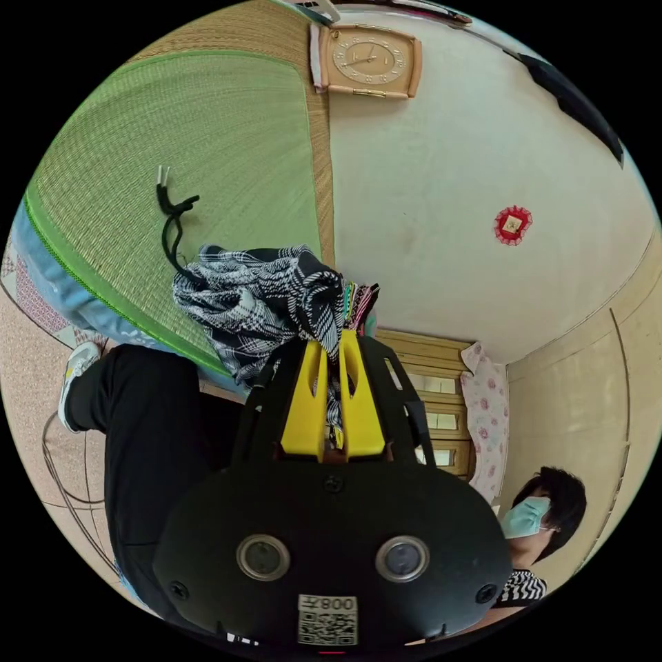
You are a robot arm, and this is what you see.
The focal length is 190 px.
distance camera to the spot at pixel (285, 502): 42 millimeters
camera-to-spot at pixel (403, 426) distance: 67 millimeters
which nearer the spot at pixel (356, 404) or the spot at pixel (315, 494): the spot at pixel (315, 494)
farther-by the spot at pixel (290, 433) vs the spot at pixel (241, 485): 22 millimeters
